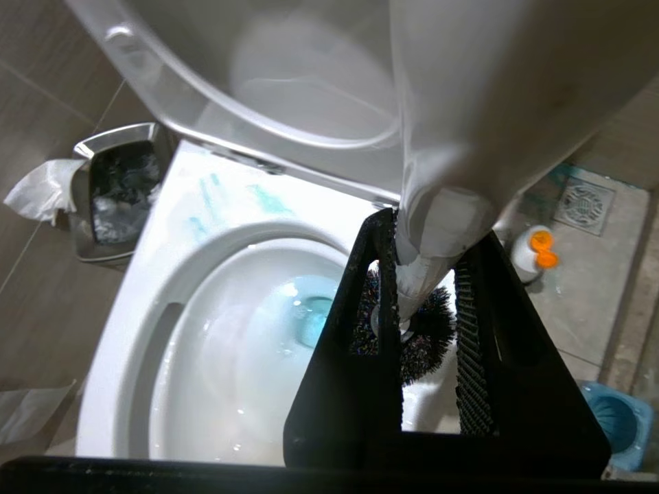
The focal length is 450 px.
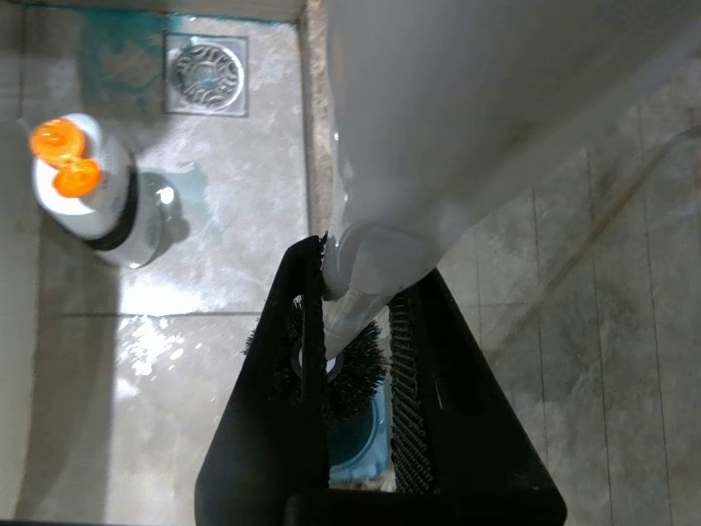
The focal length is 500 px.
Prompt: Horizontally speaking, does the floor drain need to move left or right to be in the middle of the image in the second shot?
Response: Right.

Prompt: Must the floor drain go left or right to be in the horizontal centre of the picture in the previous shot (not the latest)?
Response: Left.

